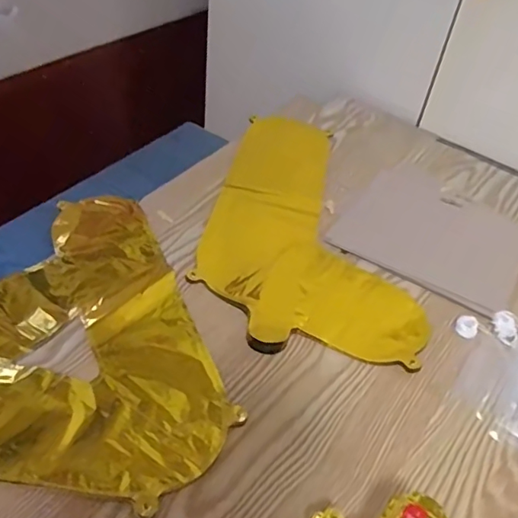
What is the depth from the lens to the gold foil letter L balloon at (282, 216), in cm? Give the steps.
Edges: (273, 116), (411, 370)
True size parallel to the image plane ≈ 34.6 cm
Size in pixels = √((411 - 273)² + (370 - 116)²) = 289 px
Focal length ≈ 540 px
Depth = focal length × true size / size in pixels = 540 × 34.6 / 289 = 64.7 cm
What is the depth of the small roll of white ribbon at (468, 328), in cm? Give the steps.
Edges: (454, 326), (478, 326)
True size parallel to the image plane ≈ 2.4 cm
Size in pixels = 478 - 454 = 24 px
Depth = focal length × true size / size in pixels = 540 × 2.4 / 24 = 54.0 cm
